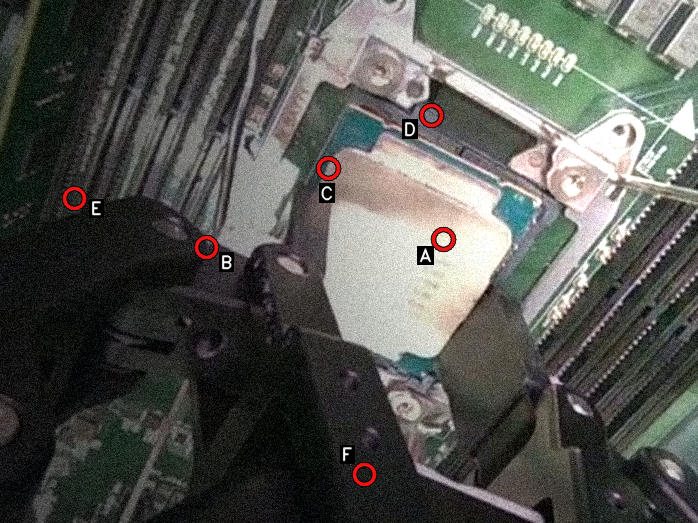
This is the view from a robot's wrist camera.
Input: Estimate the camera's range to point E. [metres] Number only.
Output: 0.158
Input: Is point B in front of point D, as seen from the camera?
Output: yep
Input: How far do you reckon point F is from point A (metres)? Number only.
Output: 0.084
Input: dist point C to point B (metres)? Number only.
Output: 0.042
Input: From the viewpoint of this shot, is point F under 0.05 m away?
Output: nope
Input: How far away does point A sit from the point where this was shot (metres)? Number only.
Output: 0.150
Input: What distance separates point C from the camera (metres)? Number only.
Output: 0.146
